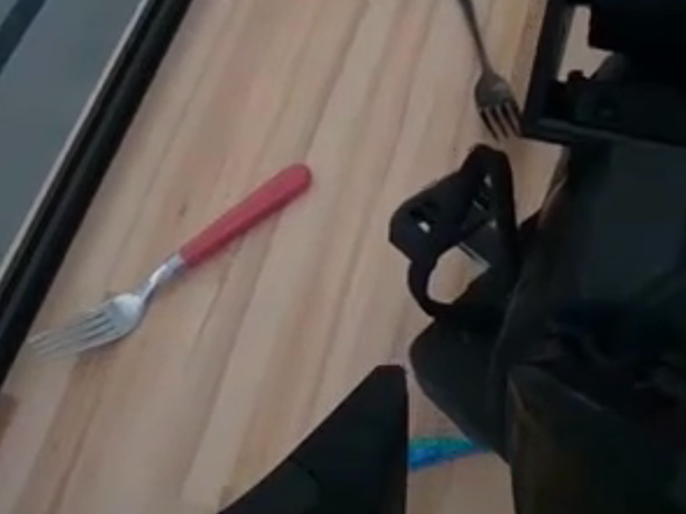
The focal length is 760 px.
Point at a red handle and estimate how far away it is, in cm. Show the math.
Position in the image: (289, 182)
Edges: (185, 257), (308, 170)
Size in pixels = √((308 − 185)² + (257 − 170)²) = 151 px
Real size ≈ 9.4 cm
Distance = focal length × real size ÷ size in pixels = 760 × 9.4 ÷ 151 = 47.3 cm
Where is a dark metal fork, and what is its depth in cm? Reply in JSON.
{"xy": [496, 101], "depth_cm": 48.6}
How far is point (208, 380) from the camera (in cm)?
43.3
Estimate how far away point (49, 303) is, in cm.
46.6
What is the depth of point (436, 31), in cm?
52.1
